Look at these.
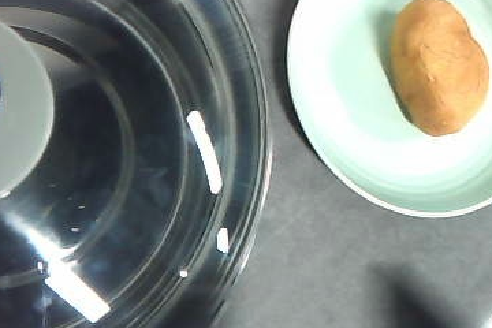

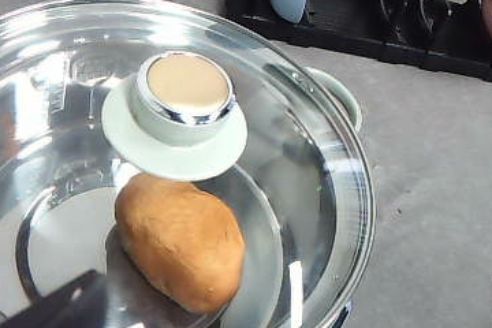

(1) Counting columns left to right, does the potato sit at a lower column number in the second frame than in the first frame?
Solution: yes
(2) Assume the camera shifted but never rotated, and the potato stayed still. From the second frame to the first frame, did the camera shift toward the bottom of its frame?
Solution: yes
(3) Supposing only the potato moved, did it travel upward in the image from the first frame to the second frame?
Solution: no
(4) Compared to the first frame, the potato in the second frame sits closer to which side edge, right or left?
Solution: left
